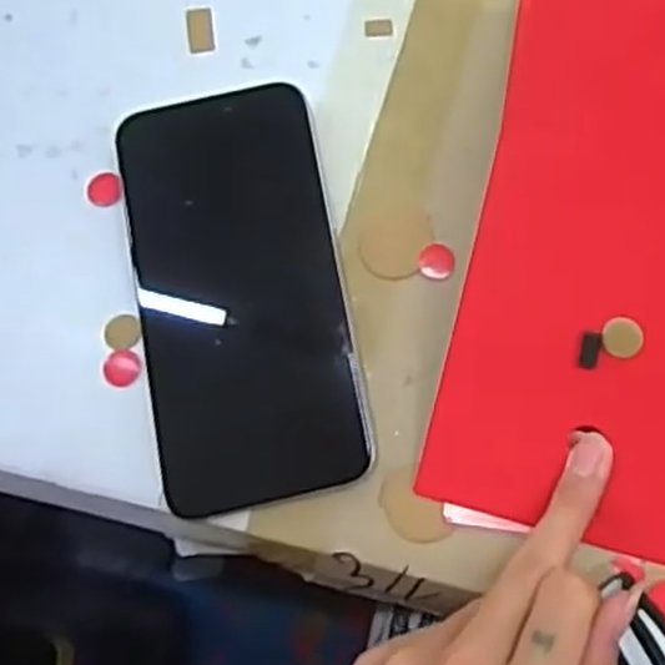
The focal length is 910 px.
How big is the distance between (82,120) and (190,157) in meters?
0.058

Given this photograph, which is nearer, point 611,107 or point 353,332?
point 611,107

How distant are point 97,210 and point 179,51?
2.89 inches

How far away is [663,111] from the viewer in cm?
26.8

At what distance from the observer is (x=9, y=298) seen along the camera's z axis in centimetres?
38.1

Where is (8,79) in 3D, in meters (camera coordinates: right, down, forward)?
(-0.130, -0.105, 0.400)

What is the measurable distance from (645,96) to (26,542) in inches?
38.48

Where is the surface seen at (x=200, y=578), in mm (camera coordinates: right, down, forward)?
(-146, 285, 1143)

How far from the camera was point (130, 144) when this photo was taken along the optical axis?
14.59 inches

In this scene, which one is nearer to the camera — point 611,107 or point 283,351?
point 611,107

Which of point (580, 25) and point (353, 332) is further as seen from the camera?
point (353, 332)

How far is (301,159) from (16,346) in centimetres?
13.0

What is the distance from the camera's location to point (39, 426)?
1.216ft

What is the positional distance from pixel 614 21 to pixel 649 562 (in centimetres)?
18.5

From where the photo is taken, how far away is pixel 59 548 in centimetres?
112.9

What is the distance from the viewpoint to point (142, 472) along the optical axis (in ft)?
1.143

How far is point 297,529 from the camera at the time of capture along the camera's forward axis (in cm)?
34.0

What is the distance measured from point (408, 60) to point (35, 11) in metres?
0.158

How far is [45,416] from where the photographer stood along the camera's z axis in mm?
370

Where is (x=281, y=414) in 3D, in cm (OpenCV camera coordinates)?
(-1.7, 2.9, 34.3)

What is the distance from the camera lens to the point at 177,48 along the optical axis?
0.387m
